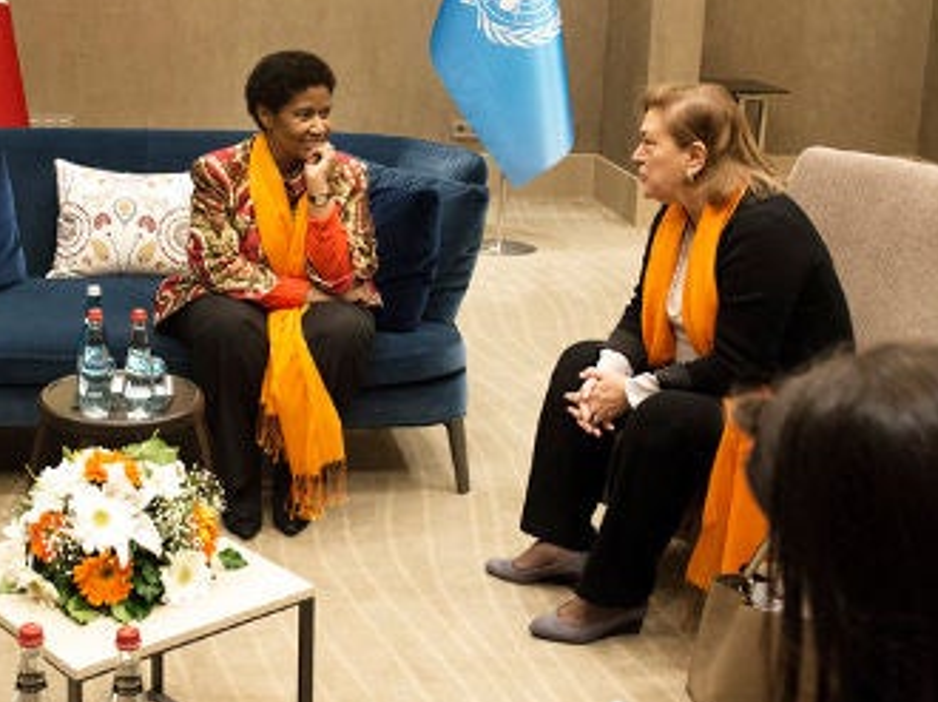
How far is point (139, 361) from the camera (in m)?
3.629
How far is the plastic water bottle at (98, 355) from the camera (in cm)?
365.8
